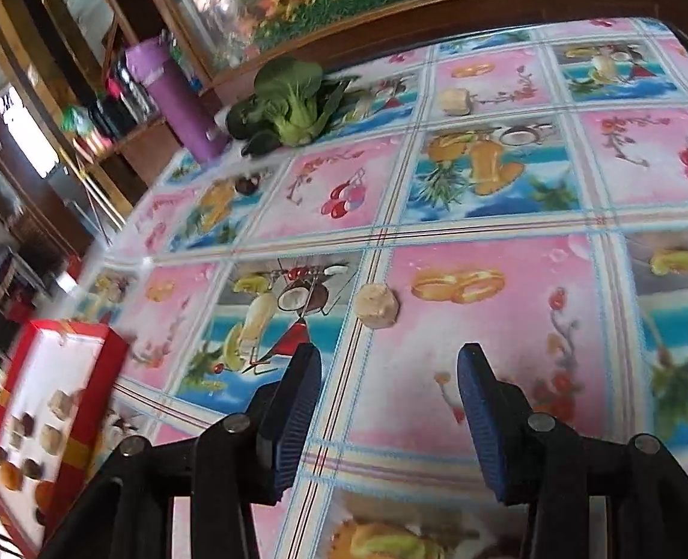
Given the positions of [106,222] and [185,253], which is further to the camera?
[106,222]

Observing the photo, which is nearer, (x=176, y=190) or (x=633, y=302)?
(x=633, y=302)

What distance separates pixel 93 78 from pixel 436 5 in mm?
1977

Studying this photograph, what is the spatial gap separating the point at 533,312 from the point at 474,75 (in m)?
0.310

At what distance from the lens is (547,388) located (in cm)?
14.6

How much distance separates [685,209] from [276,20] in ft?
4.536

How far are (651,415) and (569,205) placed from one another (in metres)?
0.141

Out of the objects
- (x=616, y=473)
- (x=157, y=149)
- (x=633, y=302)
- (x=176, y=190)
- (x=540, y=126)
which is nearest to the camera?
(x=616, y=473)

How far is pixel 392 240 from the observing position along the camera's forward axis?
0.811ft

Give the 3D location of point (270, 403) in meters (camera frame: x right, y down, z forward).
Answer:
(-0.020, 0.033, 0.094)

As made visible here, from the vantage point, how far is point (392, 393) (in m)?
0.181

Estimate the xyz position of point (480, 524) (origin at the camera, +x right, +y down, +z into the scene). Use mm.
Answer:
(53, 104, 122)

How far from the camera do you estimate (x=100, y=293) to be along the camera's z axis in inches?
16.24

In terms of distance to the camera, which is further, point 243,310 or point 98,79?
point 98,79

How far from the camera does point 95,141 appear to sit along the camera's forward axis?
60.94 inches

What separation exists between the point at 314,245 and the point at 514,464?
231mm

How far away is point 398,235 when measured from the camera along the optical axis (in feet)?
0.814

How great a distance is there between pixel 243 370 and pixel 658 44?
20.99 inches

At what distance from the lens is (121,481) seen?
0.062 metres

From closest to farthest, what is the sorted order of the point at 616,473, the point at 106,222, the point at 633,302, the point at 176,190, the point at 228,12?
the point at 616,473 → the point at 633,302 → the point at 176,190 → the point at 228,12 → the point at 106,222

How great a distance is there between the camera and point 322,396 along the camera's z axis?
197 mm

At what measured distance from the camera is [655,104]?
213mm

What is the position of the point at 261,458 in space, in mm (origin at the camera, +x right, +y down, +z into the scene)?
(-20, 41, 77)
